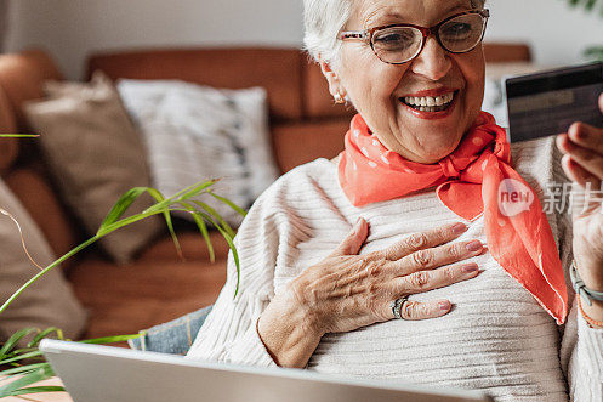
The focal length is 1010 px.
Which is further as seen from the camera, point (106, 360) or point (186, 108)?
point (186, 108)

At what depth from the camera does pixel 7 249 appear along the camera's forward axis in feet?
7.42

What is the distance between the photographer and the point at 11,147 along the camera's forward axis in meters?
2.86

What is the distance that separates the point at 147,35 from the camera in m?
3.88

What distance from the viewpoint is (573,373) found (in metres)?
1.18

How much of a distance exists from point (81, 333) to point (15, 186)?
2.03 ft

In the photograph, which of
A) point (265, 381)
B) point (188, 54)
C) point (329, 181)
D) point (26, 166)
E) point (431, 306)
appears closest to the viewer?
point (265, 381)

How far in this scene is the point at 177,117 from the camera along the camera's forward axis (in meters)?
3.33

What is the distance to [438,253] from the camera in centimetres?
125

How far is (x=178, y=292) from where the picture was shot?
2.73m

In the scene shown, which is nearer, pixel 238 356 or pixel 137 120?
pixel 238 356

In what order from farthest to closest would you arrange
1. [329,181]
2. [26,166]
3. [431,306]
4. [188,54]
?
[188,54] → [26,166] → [329,181] → [431,306]

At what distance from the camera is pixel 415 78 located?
4.34 feet

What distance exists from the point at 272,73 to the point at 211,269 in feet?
3.24

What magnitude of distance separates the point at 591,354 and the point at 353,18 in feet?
1.82

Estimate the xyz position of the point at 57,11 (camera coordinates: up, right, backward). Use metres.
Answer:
(0.73, -0.94, -3.88)

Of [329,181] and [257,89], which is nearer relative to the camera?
[329,181]

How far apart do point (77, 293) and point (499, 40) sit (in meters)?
1.88

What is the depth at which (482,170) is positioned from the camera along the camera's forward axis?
1.32 m

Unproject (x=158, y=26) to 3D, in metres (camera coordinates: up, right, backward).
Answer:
(0.67, -0.55, -3.87)

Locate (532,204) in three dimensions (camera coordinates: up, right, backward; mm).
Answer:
(-4, 275, -1208)

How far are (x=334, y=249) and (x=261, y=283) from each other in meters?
0.11

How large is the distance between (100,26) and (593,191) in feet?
10.6
